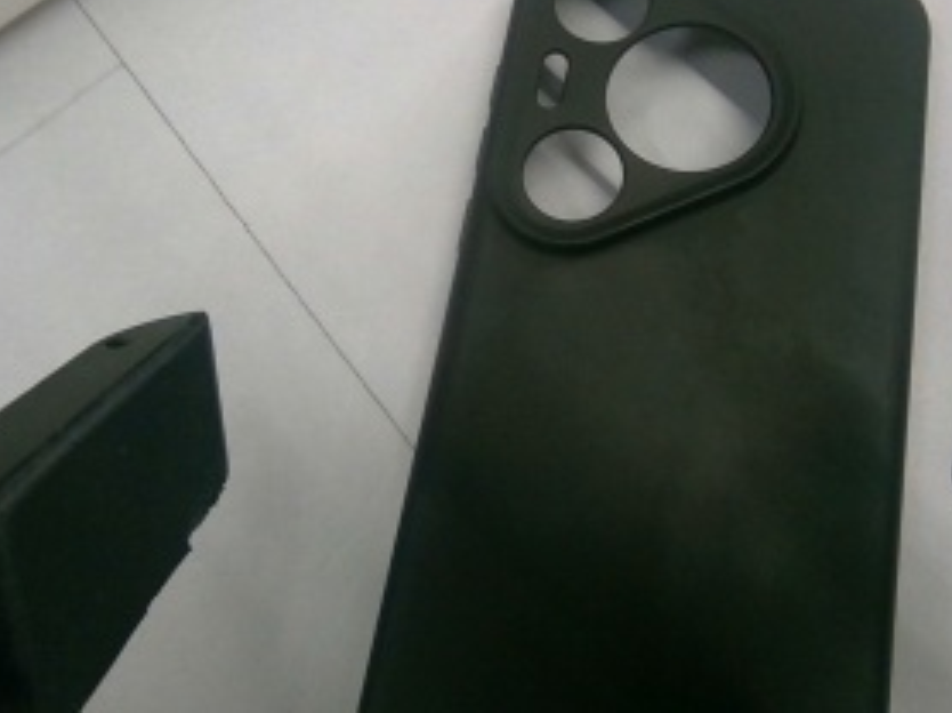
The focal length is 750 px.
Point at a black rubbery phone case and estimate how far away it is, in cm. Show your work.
Position in the image: (648, 543)
Edge pixels: (447, 322), (909, 353)
Span in pixels = sqrt((909 - 447)^2 + (353 - 322)^2) = 463 px
True span ≈ 7.8 cm
Distance from the camera = focal length * true span / span in pixels = 750 * 7.8 / 463 = 12.6 cm
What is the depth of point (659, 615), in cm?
11.5
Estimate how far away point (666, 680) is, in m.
0.11
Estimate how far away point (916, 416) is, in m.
0.13
